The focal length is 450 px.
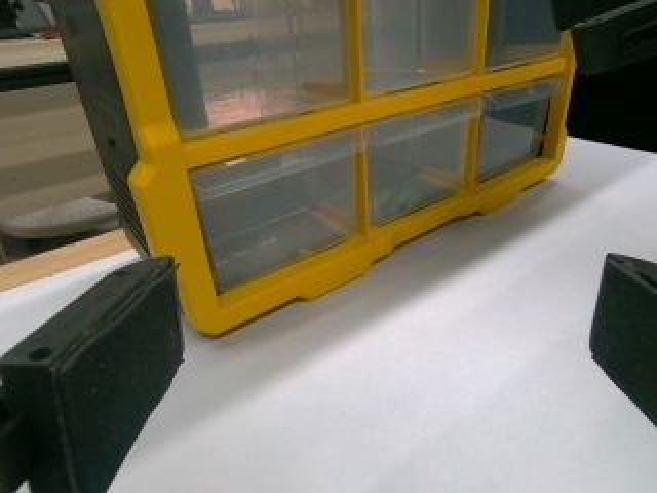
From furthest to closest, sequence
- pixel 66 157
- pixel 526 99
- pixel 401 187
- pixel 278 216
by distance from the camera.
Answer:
pixel 66 157 → pixel 526 99 → pixel 401 187 → pixel 278 216

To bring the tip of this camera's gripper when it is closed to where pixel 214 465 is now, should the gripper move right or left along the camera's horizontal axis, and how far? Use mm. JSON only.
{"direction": "left", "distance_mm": 64}

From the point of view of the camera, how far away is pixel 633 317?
0.082m

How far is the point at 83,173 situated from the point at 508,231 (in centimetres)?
120.5

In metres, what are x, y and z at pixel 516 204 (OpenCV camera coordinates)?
(0.176, -0.040, 0.414)

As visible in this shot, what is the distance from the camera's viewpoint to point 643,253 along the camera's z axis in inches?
12.89

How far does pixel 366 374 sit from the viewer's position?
243mm

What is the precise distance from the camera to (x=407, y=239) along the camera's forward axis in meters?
0.351

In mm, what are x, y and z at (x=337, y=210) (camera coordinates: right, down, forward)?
(6, -25, 312)

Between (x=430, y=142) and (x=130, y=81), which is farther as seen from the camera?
(x=430, y=142)

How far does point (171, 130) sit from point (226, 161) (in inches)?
1.35

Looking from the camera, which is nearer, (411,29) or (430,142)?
(411,29)

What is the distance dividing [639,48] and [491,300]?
0.160 metres

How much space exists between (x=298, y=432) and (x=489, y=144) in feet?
0.980

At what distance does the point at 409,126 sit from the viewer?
0.308 meters

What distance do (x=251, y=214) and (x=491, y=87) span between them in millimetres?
220

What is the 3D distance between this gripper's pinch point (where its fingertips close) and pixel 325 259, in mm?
193

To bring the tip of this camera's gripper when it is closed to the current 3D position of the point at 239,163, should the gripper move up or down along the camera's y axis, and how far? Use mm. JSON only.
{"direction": "up", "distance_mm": 52}

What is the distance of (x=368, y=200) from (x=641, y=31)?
176mm

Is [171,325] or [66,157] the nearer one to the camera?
[171,325]

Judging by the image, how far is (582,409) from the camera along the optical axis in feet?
0.697

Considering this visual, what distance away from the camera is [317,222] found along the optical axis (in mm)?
304

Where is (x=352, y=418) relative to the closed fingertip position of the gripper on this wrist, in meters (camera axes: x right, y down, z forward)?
(0.000, 0.077, 0.106)

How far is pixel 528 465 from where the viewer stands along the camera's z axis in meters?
0.191

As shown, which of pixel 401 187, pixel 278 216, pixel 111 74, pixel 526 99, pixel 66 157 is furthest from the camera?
pixel 66 157

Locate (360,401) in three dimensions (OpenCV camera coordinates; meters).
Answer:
(0.016, 0.079, 0.227)

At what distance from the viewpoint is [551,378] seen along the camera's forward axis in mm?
230
